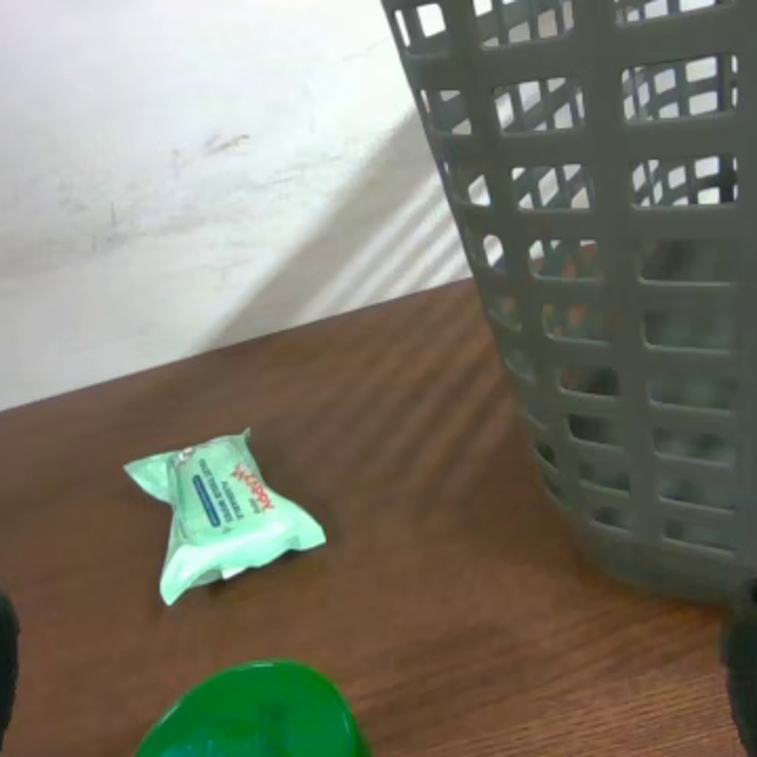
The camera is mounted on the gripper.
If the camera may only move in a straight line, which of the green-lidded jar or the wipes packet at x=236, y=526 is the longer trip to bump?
The wipes packet
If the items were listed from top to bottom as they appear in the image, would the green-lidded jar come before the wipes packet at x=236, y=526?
No
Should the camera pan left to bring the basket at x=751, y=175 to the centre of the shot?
No
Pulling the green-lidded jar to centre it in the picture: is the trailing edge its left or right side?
Left
